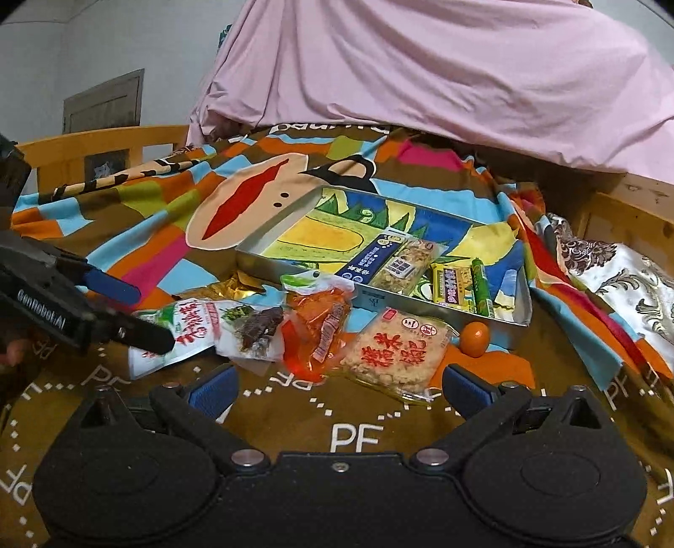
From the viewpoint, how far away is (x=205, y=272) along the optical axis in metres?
0.362

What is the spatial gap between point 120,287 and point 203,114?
30.63 inches

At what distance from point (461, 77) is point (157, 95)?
1340mm

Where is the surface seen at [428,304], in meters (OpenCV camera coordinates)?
(0.088, 0.015, 0.311)

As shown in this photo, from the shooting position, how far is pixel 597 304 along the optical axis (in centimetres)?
29.2

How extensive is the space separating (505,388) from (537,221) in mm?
580

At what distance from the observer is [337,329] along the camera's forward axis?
10.82 inches

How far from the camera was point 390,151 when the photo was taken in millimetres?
626

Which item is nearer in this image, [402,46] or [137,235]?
[137,235]

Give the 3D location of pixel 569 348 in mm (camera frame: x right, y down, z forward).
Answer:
(236, 60, 259)

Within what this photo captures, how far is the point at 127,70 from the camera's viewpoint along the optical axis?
1060 millimetres

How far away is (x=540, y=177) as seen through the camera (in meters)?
0.696

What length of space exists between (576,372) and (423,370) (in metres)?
0.160

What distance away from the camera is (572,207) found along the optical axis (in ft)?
2.107

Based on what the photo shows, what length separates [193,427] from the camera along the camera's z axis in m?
0.065

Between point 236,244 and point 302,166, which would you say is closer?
point 236,244

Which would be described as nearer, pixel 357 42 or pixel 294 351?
pixel 294 351

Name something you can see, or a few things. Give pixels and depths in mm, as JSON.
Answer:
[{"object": "shallow metal tray", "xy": [520, 312], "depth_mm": 326}, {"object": "bright patchwork blanket", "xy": [139, 235], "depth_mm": 357}, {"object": "blue packet", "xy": [371, 259], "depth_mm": 414}, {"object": "dark snack pack", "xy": [252, 332], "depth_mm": 251}, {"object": "orange bag", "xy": [316, 332], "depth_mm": 260}, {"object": "grain bar", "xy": [404, 265], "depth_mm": 367}]
